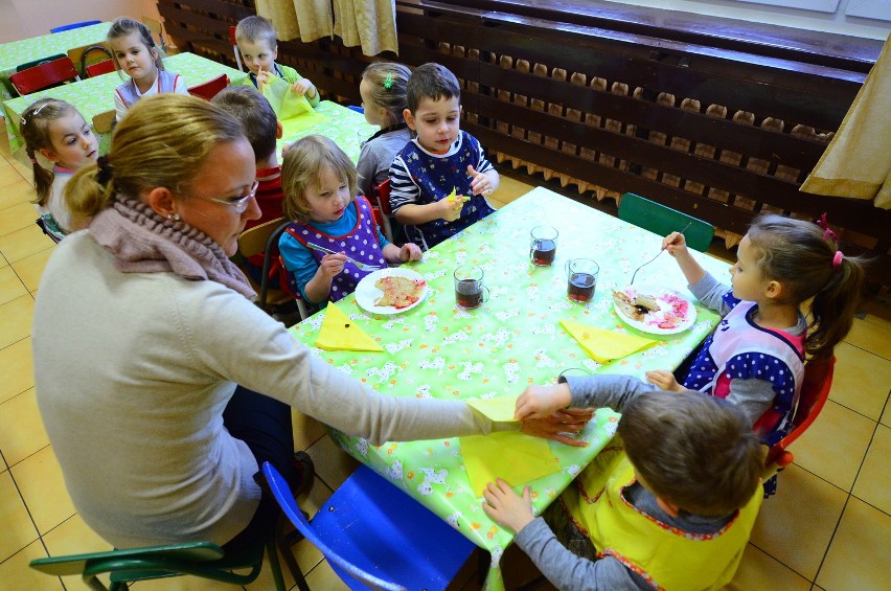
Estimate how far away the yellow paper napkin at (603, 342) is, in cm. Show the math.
Opposite edges: (560, 324), (655, 344)
Actual size ≈ 27.4 cm
Size in pixels = √((655 - 560)² + (344 - 324)²) = 97 px
Focal length ≈ 520 px
Depth = focal length · actual size / size in pixels = 520 · 27.4 / 97 = 146.9 cm
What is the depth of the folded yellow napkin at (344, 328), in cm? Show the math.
Opposite edges: (328, 304), (381, 352)
Actual size ≈ 21.0 cm
Size in pixels = √((381 - 328)² + (352 - 304)²) = 72 px
Depth = focal length · actual size / size in pixels = 520 · 21.0 / 72 = 151.7 cm
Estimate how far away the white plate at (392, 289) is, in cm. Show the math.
Opposite edges: (355, 301), (426, 281)
Actual size ≈ 23.5 cm
Size in pixels = √((426 - 355)² + (301 - 281)²) = 74 px
Depth = focal length · actual size / size in pixels = 520 · 23.5 / 74 = 165.1 cm
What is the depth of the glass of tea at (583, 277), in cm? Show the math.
Opposite edges: (583, 258), (583, 302)
Actual size ≈ 13.9 cm
Size in pixels = 302 - 258 = 44 px
Depth = focal length · actual size / size in pixels = 520 · 13.9 / 44 = 164.3 cm
